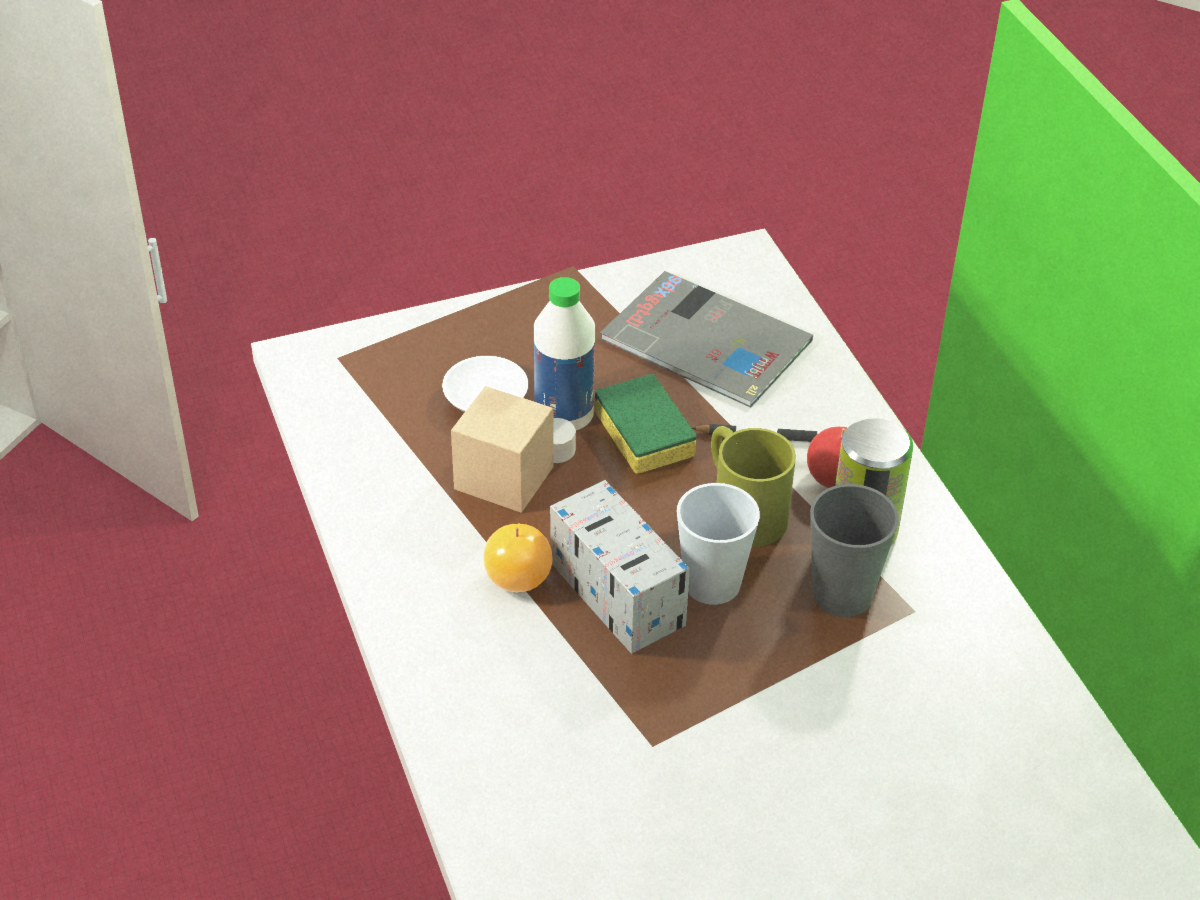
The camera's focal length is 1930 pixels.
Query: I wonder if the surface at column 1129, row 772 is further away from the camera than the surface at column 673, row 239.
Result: no
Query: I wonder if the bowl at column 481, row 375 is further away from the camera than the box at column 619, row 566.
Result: yes
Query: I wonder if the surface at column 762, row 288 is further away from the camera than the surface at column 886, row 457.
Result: yes
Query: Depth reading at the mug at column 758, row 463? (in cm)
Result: 187
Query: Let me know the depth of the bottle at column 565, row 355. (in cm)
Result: 189
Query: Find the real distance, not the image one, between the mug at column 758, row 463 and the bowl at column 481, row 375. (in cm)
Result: 32
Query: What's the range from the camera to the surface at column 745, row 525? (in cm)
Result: 179
